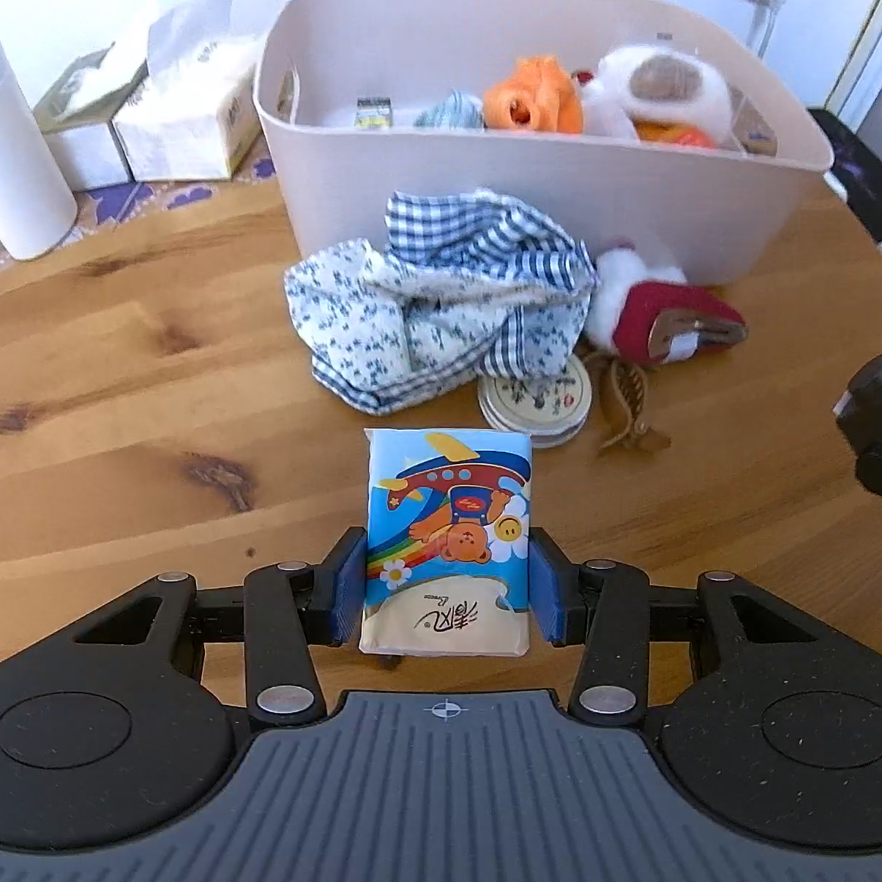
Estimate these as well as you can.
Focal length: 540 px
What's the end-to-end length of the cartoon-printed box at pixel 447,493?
close to 5.8 cm

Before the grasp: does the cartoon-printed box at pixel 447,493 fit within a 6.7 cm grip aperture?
Yes.

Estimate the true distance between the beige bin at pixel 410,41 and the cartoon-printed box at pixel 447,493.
Looks like 34.9 cm.

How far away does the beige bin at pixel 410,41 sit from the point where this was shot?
Somewhere near 31.9 cm.

